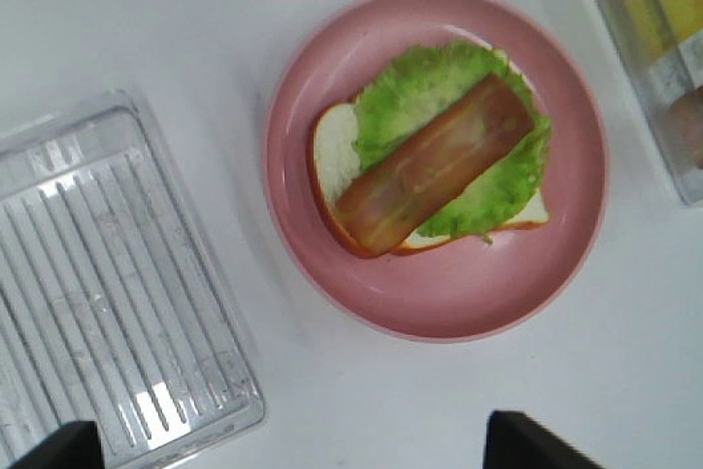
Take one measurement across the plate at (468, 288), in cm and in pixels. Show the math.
True size ≈ 20.5 cm
Edge pixels: (265, 170), (606, 170)
Size in pixels = 606 - 265 = 341 px
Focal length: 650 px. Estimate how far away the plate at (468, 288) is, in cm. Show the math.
Distance = focal length · true size / size in pixels = 650 · 20.5 / 341 = 39.1 cm
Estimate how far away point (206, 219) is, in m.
0.407
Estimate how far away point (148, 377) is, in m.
0.400
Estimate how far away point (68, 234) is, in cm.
39.9
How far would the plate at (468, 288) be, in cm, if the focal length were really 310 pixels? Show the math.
Distance = focal length · true size / size in pixels = 310 · 20.5 / 341 = 18.6 cm
